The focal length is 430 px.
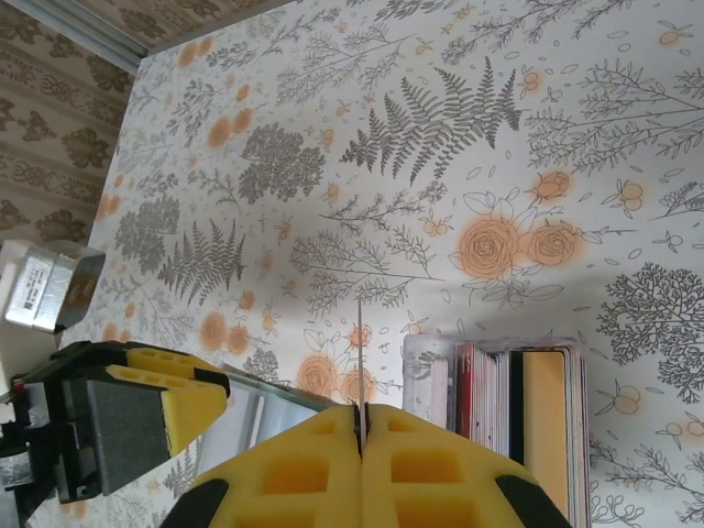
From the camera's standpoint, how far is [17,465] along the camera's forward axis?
0.188 metres

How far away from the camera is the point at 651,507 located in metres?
0.215

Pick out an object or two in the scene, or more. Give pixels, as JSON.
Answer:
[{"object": "thin card", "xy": [360, 359]}]

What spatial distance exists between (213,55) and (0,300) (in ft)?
1.521

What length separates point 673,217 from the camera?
0.236 m

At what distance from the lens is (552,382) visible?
0.190m

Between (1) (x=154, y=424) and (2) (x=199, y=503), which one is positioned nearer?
(2) (x=199, y=503)

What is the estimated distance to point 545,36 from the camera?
0.989 feet

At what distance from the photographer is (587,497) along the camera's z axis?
172mm

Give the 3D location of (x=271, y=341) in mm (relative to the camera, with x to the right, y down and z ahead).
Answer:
(-77, 71, 392)

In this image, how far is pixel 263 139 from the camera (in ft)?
1.517

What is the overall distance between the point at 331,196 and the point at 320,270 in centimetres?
6.8

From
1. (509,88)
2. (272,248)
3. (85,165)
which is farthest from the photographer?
(85,165)

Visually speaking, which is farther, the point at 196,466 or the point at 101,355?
the point at 196,466

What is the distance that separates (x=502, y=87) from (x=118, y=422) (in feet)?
1.053

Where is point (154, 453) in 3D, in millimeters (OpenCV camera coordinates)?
(-99, 94, 211)

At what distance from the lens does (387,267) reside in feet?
1.104

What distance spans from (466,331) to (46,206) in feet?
2.275
